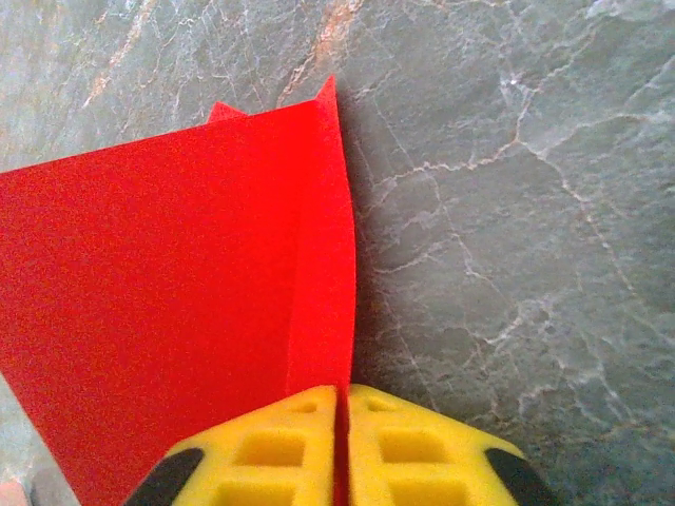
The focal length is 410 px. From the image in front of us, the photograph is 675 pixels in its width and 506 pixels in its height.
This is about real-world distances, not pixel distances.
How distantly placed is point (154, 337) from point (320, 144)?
0.222 feet

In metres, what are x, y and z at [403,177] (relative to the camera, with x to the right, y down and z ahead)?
(0.014, -0.016, 0.094)

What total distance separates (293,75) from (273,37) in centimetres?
1.6

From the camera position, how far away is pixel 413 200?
0.092 meters

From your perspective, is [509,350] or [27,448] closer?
[509,350]

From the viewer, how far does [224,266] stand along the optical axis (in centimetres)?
10.8

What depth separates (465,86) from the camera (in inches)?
3.30

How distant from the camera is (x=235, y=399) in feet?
0.369

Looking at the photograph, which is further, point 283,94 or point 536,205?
point 283,94

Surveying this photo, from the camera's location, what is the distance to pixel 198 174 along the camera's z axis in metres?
0.106

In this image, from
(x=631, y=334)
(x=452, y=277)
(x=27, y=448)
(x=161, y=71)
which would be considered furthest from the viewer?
(x=27, y=448)

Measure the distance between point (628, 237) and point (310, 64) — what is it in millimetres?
87

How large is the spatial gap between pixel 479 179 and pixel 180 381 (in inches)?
3.61

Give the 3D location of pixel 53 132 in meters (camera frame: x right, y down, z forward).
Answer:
(-0.186, -0.076, 0.263)

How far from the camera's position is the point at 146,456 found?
116 millimetres

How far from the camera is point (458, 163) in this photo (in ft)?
0.279

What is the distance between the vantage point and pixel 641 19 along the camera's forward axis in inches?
2.55

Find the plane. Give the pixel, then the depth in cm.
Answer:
(158, 295), 10.9 cm
